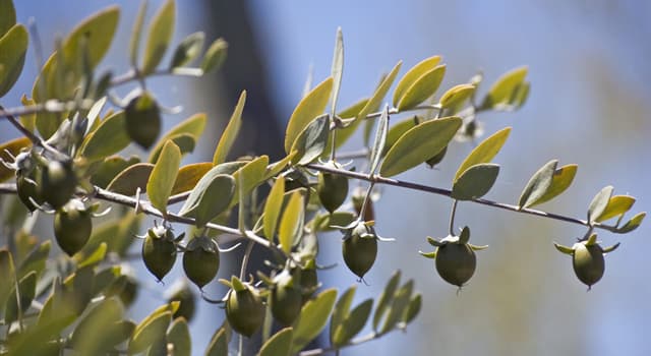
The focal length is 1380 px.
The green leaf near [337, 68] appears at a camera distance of 51 centimetres.
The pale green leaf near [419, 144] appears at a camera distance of 49 centimetres.
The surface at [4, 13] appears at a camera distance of 47 centimetres.
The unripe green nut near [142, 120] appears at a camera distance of 40 centimetres.
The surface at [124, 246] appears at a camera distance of 65 centimetres.
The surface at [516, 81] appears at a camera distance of 64 centimetres.
